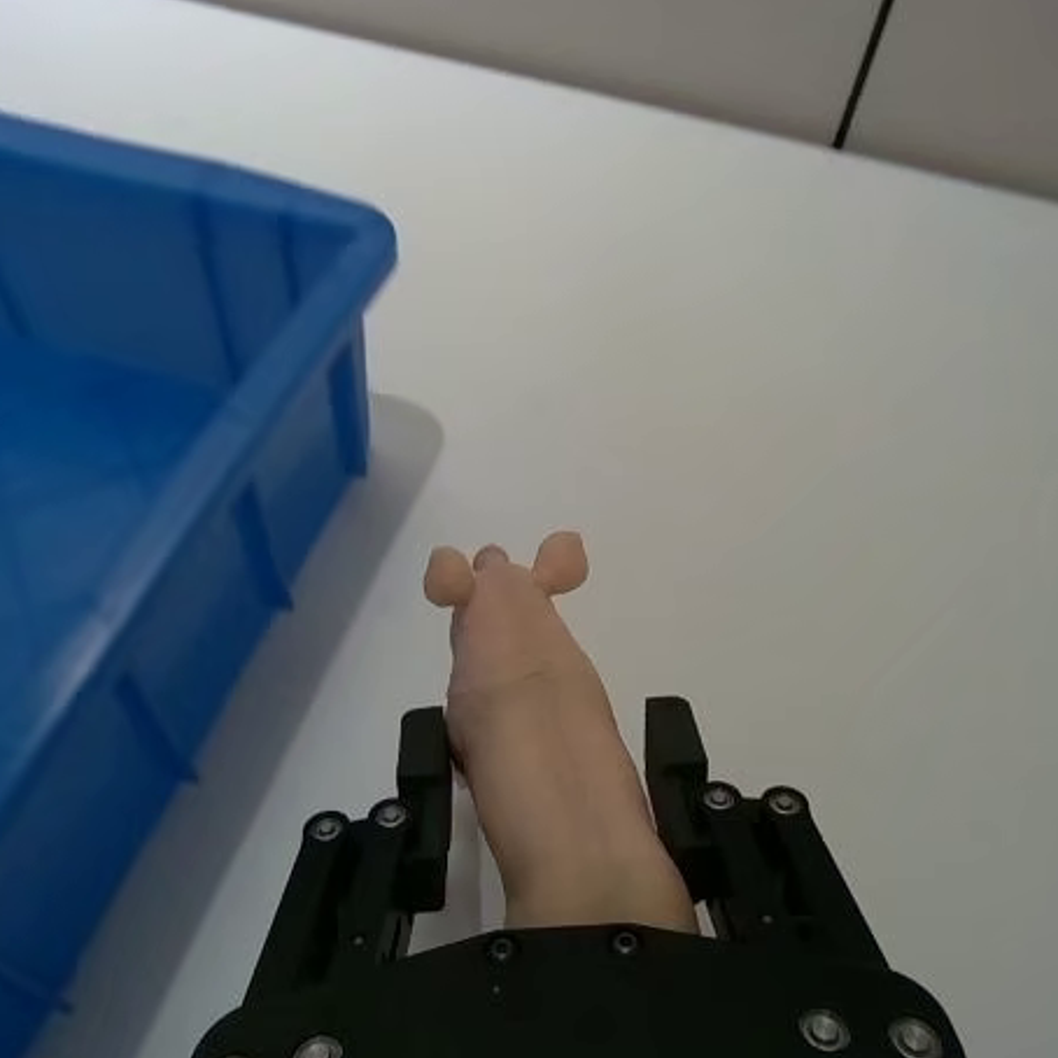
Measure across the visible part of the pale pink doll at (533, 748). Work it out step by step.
Real size ≈ 2.8 cm
Endpoints: (458, 771), (616, 723)
Size in the image = √((616 - 458)² + (771 - 723)²) = 165 px
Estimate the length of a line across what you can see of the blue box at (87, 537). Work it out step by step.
Real size ≈ 18.9 cm
Endpoints: (87, 136), (87, 944)
Size in the image = 944 - 136 = 808 px
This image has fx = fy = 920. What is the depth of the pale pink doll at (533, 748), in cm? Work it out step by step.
Distance = focal length · real size / size in the image = 920 · 2.8 / 165 = 15.6 cm
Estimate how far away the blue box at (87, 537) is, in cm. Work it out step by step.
Distance = focal length · real size / size in the image = 920 · 18.9 / 808 = 21.5 cm
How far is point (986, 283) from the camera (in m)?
0.34
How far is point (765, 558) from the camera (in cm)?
25.4
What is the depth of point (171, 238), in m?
0.23
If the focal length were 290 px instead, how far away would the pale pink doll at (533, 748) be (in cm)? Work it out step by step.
Distance = focal length · real size / size in the image = 290 · 2.8 / 165 = 4.9 cm
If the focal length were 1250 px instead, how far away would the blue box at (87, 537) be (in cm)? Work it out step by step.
Distance = focal length · real size / size in the image = 1250 · 18.9 / 808 = 29.2 cm
